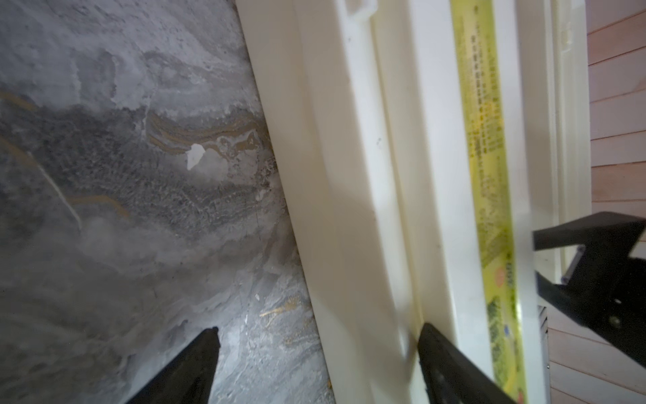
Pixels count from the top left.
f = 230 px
Tell which is farther away: pixel (378, 230) or pixel (155, 25).
(A) pixel (378, 230)
(B) pixel (155, 25)
B
Tell which is farther away: pixel (264, 184) or pixel (184, 315).
(A) pixel (264, 184)
(B) pixel (184, 315)
A
Tell which is farther away: pixel (249, 290) or pixel (159, 304).
(A) pixel (159, 304)
(B) pixel (249, 290)
B
What distance is pixel (194, 101) from the camera at?
(A) 111 millimetres
(B) 281 millimetres
(C) 177 millimetres
(D) 447 millimetres
A
